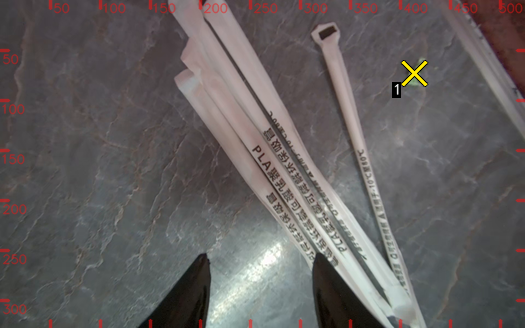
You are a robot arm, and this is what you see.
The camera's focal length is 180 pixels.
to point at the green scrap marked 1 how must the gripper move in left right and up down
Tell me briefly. Just 9.5 cm to the right and 8.3 cm up.
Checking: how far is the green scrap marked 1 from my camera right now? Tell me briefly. 11.4 cm.
